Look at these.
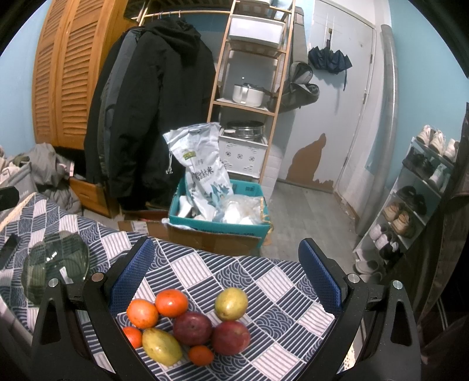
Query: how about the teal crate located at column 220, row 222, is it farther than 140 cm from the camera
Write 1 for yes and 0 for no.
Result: 0
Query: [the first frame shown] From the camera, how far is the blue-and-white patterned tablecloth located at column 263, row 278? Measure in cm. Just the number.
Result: 40.5
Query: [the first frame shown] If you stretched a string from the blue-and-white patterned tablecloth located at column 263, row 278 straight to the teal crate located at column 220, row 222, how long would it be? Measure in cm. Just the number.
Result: 24.6
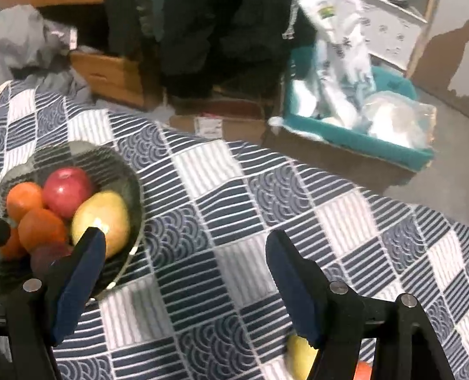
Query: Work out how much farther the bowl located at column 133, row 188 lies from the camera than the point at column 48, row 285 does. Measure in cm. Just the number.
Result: 24.1
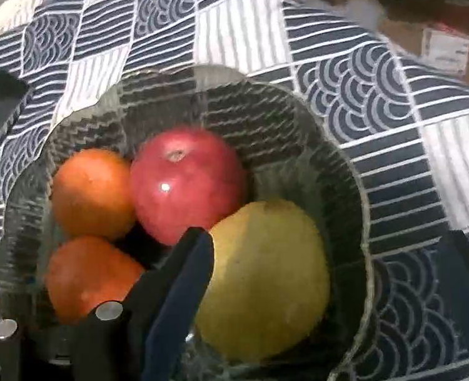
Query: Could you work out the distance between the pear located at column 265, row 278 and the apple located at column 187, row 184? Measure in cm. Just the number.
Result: 6.6
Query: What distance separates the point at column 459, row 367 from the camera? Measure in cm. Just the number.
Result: 15.8
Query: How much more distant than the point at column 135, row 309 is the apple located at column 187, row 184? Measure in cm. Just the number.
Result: 11.9
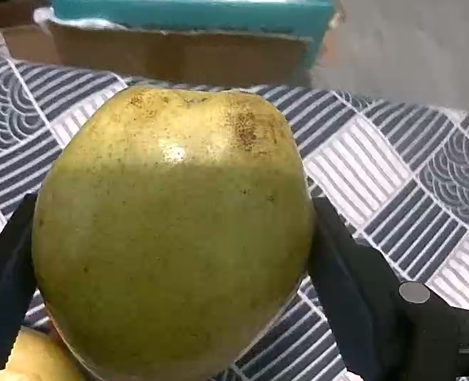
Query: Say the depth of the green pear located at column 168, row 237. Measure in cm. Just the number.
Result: 8.7
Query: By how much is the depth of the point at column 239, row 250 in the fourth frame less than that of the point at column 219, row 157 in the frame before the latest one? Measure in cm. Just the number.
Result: 12.2
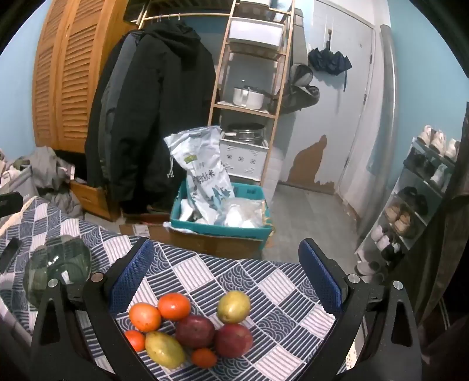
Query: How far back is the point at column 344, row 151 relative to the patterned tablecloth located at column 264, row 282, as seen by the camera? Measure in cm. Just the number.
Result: 114.5
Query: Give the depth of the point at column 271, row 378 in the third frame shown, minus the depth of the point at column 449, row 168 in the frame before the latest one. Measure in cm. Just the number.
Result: -17.4
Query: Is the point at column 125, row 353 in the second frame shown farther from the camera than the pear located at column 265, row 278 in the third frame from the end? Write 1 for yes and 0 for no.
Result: 1
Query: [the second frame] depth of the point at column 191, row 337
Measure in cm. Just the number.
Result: 24.6
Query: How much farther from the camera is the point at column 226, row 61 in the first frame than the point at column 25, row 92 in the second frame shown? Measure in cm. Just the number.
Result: 44.5
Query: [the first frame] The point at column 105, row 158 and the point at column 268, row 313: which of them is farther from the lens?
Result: point at column 105, row 158
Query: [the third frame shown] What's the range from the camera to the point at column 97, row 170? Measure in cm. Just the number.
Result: 23.5
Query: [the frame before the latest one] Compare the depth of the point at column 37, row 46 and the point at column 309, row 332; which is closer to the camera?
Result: point at column 309, row 332
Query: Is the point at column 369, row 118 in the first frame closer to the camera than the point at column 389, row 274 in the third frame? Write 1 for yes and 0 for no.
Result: 0
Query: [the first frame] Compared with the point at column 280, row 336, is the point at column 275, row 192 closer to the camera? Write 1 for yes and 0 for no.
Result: 0
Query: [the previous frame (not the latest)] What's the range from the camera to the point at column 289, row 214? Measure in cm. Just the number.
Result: 9.9
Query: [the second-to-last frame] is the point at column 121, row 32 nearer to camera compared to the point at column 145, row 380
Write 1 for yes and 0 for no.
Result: 0
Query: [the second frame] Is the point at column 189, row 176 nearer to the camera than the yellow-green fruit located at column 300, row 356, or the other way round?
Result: yellow-green fruit located at column 300, row 356
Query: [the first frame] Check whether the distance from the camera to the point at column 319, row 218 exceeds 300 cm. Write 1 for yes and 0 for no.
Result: 0
